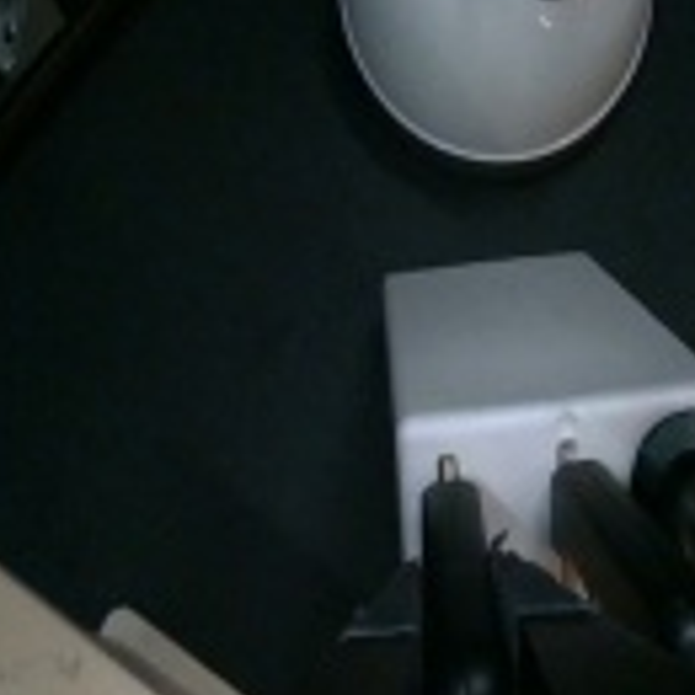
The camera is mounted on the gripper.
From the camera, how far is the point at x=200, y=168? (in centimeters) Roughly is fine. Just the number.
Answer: 35
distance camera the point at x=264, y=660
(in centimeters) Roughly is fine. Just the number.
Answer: 30
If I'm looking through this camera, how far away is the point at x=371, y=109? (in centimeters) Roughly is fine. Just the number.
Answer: 35
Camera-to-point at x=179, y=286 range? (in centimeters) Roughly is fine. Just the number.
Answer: 34
